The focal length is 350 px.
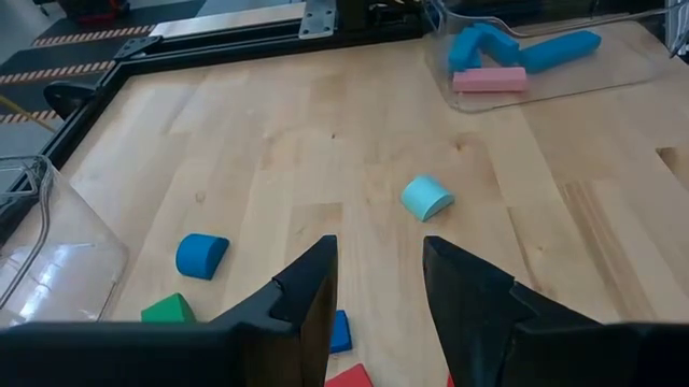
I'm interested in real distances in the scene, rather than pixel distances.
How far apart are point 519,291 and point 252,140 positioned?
36.8cm

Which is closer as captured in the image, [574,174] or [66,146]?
[574,174]

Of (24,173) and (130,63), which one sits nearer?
(24,173)

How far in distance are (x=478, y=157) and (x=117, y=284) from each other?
345mm

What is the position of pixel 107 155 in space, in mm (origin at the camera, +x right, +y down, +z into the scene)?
(-290, -51, 418)

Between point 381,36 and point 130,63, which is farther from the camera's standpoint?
point 130,63

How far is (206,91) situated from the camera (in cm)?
47.8

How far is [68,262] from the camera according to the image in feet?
0.873

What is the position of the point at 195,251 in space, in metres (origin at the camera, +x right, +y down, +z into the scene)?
(-0.125, 0.044, 0.286)

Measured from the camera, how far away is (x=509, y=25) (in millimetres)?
475

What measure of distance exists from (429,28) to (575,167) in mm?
289

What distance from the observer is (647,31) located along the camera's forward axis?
42.2 cm

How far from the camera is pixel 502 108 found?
373 mm

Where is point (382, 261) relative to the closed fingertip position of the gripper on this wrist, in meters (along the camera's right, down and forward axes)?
(0.018, 0.033, 0.169)

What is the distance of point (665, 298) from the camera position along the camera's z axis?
23.1 cm

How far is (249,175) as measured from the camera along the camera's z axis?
0.363 metres

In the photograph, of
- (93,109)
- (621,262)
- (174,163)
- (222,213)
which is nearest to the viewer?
(621,262)

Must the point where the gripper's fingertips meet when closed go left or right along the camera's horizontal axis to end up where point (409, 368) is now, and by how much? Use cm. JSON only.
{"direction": "right", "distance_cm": 3.1}

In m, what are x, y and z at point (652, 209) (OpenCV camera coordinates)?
(0.242, 0.010, 0.274)

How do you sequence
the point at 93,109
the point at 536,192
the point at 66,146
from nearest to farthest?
the point at 536,192 < the point at 66,146 < the point at 93,109

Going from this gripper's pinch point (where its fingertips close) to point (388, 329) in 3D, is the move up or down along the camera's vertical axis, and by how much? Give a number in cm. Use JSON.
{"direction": "down", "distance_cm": 7.4}

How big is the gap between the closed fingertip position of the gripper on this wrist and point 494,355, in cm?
4.9

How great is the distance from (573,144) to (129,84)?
0.588 m

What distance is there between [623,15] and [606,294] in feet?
1.350

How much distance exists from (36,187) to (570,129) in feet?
1.521

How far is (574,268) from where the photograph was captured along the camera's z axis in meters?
0.253

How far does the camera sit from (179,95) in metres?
0.483
